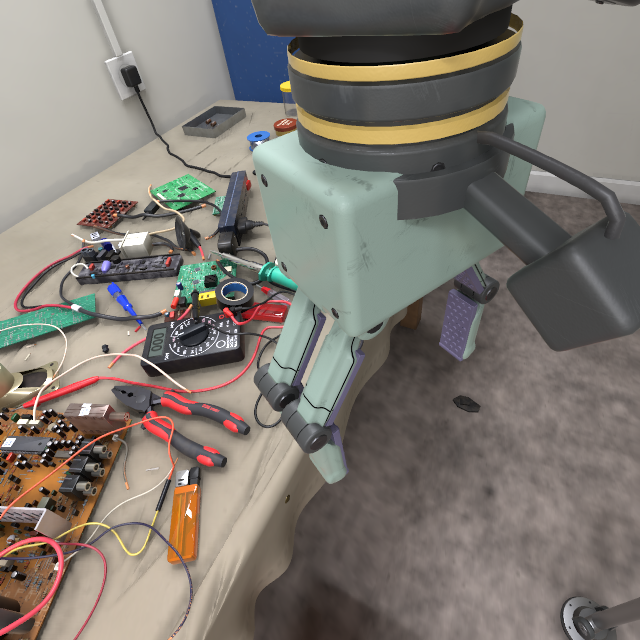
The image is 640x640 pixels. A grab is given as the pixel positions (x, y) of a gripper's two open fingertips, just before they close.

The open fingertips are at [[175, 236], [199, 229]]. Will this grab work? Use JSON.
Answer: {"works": false, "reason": "slips"}

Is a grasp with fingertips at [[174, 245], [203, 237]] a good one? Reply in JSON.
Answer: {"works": true}

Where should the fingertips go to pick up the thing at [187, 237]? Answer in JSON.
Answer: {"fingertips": [[172, 245], [206, 236]]}

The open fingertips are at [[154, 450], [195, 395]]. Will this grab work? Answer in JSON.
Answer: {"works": true}

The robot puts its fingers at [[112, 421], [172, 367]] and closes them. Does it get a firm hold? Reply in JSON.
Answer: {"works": false, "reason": "off_balance"}

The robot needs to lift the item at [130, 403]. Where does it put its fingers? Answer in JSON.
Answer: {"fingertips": [[146, 454], [209, 393]]}

